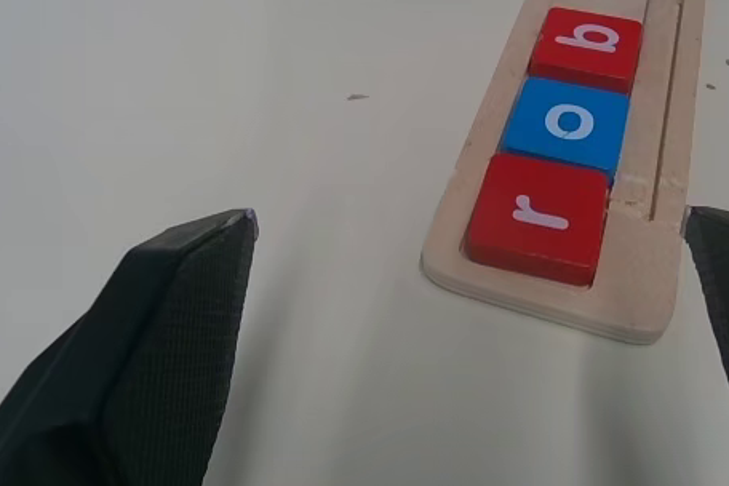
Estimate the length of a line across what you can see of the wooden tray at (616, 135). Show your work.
Actual size ≈ 6.5 cm
Endpoints: (484, 97), (690, 156)
Size in pixels = √((690 - 484)² + (156 - 97)²) = 214 px
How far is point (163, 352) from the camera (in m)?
0.068
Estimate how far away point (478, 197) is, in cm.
16.6
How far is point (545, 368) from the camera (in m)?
0.149
